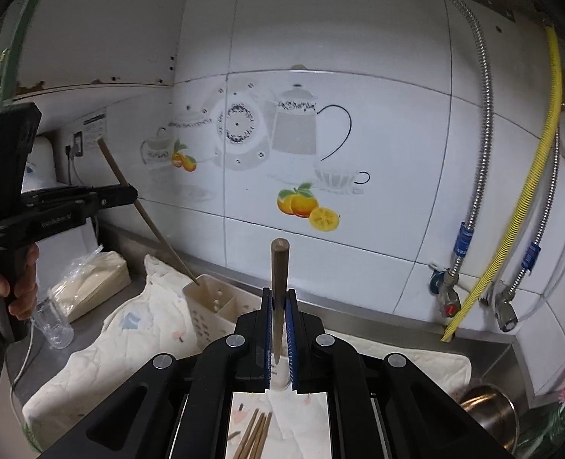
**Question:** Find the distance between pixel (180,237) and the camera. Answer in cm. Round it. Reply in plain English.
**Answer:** About 48 centimetres.

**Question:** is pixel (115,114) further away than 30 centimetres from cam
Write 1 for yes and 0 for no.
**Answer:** 1

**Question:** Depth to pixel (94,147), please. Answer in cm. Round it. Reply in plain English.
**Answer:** Roughly 50 centimetres.

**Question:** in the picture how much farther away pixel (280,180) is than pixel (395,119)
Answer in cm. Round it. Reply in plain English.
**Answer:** Something like 9 centimetres.

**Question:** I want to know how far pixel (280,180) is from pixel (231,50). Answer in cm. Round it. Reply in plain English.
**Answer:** They're about 24 centimetres apart.

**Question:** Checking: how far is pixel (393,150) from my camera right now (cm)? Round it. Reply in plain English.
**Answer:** Approximately 27 centimetres.

